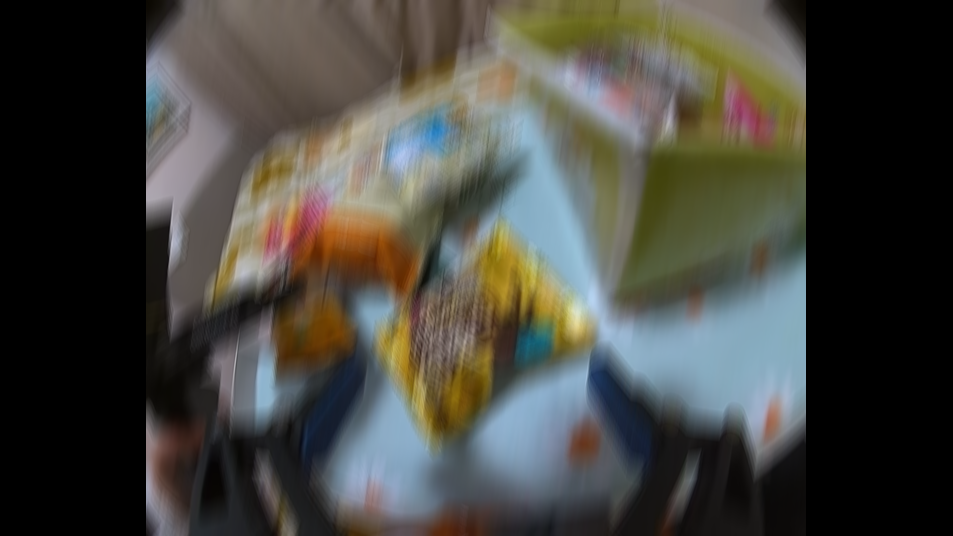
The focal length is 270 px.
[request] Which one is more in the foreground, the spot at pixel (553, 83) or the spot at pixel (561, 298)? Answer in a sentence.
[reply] Depth-wise, of the spot at pixel (553, 83) and the spot at pixel (561, 298), the nearer is the spot at pixel (553, 83).
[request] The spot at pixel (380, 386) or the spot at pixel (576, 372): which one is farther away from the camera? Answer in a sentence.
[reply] Checking the spot at pixel (380, 386) against the spot at pixel (576, 372), the farther from the camera turns out to be the spot at pixel (380, 386).
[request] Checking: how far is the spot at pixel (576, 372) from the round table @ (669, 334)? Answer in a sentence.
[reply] Between the spot at pixel (576, 372) and the round table @ (669, 334), the distance is 6.7 cm.
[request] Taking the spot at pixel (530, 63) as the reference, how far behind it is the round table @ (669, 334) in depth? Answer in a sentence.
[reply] The camera's distance to the round table @ (669, 334) is greater than its distance to the spot at pixel (530, 63) by 3.6 cm.
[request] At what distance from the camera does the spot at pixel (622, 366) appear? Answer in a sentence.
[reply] The distance between the camera and the spot at pixel (622, 366) comes out to 13.4 cm.
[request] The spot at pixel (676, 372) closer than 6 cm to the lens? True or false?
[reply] false
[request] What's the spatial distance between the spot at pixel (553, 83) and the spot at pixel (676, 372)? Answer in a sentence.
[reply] The distance from the spot at pixel (553, 83) to the spot at pixel (676, 372) is 16.6 cm.
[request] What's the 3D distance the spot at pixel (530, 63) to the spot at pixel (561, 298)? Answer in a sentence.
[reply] The actual distance between the spot at pixel (530, 63) and the spot at pixel (561, 298) is close to 12.2 cm.
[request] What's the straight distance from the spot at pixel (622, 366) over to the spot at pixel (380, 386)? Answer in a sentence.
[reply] The distance from the spot at pixel (622, 366) to the spot at pixel (380, 386) is 17.2 cm.
